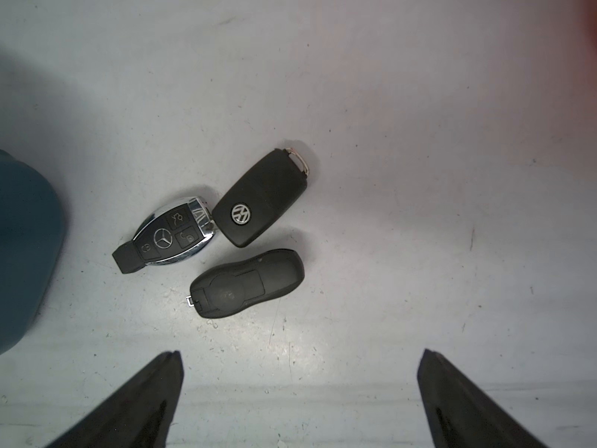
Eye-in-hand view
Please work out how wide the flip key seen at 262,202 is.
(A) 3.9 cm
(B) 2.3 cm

(A)

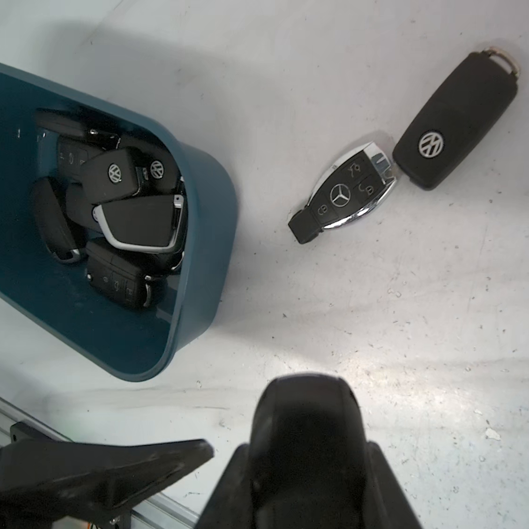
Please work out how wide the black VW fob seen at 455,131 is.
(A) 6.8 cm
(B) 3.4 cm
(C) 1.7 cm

(B)

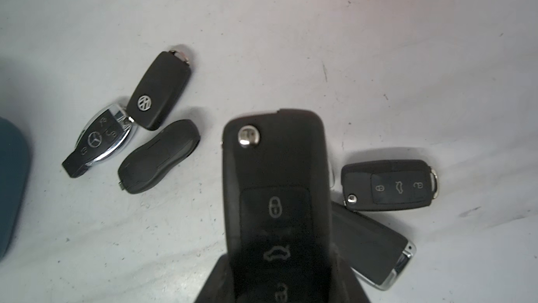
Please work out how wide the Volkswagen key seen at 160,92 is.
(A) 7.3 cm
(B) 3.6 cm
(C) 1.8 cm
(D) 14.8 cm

(B)

